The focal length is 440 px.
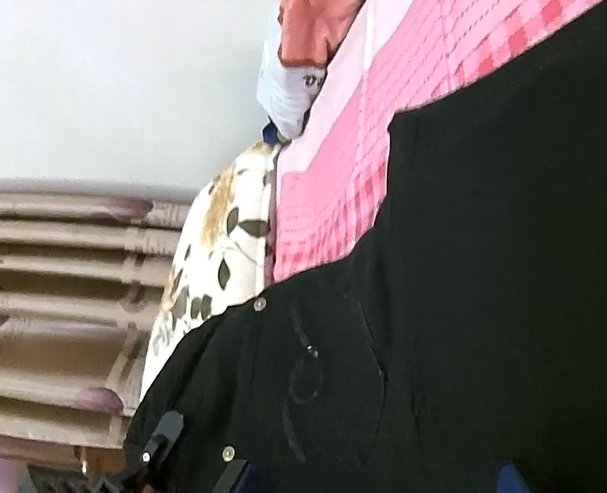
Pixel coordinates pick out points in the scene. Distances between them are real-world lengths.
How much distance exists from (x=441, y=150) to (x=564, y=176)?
0.074 metres

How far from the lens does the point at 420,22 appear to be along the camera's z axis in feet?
1.006

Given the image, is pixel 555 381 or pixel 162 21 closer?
pixel 555 381

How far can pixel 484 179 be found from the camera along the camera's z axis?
0.151 meters

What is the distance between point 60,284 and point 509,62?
1159 mm

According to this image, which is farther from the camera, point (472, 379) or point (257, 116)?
point (257, 116)

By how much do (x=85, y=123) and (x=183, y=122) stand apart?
0.240 m

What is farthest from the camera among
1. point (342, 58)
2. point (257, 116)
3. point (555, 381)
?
point (257, 116)

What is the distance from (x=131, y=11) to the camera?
27.12 inches

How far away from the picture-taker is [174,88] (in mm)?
870

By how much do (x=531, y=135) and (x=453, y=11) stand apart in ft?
0.559

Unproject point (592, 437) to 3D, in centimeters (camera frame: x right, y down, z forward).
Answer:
(7.4, 4.6, 8.7)

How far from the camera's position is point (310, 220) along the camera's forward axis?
52.8 cm

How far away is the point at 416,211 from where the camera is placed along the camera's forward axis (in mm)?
195

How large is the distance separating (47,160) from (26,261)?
0.852 feet

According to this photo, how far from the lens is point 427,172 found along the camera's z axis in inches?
7.50

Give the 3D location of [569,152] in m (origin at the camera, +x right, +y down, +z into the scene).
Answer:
(0.077, -0.032, 0.114)

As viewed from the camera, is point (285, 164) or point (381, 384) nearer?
point (381, 384)

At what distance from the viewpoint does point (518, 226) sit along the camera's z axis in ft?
0.429

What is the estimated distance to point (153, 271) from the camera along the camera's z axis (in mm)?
1142

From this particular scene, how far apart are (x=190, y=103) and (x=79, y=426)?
83.0cm

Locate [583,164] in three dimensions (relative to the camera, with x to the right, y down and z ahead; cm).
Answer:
(7.8, -2.8, 10.8)

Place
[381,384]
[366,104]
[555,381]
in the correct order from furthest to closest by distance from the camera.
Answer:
[366,104], [381,384], [555,381]
